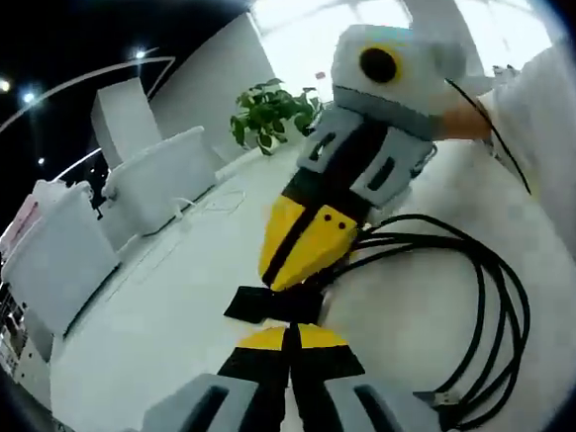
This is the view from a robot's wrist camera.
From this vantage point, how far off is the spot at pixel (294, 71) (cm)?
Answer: 212.8 centimeters
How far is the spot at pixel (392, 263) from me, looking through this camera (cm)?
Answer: 15.2 centimeters
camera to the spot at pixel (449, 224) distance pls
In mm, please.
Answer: 154 millimeters
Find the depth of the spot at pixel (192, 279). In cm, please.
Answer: 25.3 centimeters
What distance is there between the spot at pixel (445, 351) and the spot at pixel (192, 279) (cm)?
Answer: 28.4 centimeters
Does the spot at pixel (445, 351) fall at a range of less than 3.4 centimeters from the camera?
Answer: no
